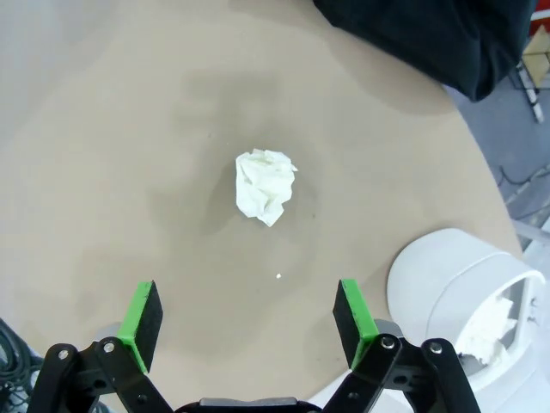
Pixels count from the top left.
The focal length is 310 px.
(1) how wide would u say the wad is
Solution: It measures about 2.0 inches.
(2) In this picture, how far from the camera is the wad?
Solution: Its depth is about 10.7 inches.
